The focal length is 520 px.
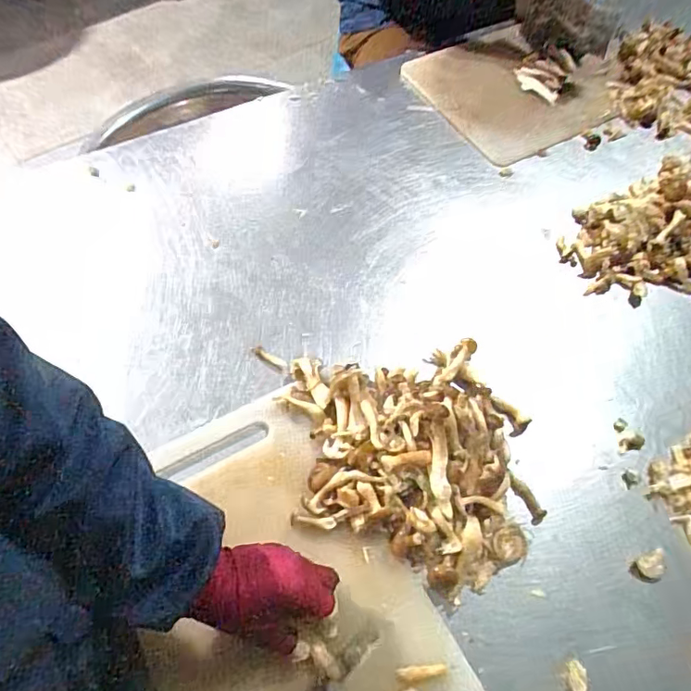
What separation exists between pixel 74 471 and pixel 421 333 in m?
0.420

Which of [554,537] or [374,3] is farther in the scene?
[374,3]

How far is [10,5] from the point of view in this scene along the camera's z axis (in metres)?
2.057

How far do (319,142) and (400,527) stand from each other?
0.631 meters

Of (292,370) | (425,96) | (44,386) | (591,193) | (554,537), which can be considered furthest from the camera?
(425,96)

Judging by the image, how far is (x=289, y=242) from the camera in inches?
28.88

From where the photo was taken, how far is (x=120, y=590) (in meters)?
0.369

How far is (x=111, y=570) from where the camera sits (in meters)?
0.364

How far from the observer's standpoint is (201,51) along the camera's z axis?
86.97 inches

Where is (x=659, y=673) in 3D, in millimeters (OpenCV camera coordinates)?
(288, 301, 478)

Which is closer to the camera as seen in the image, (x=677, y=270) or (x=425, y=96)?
(x=677, y=270)

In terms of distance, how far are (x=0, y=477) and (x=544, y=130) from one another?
87.4cm

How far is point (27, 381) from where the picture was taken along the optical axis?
325mm

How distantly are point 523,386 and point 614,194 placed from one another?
0.354m

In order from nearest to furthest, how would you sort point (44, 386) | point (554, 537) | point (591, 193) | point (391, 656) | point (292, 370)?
1. point (44, 386)
2. point (391, 656)
3. point (554, 537)
4. point (292, 370)
5. point (591, 193)

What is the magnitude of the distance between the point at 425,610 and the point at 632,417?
324 mm

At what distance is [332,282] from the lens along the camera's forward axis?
0.697 meters

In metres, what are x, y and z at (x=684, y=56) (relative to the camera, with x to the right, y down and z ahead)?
(0.597, -0.508, 0.917)

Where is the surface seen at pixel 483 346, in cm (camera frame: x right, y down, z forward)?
(17.0, 0.2, 64.2)

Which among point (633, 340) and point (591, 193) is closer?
point (633, 340)

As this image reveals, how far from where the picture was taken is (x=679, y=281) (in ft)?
2.297

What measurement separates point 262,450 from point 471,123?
24.56 inches

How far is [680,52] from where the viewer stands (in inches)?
36.32
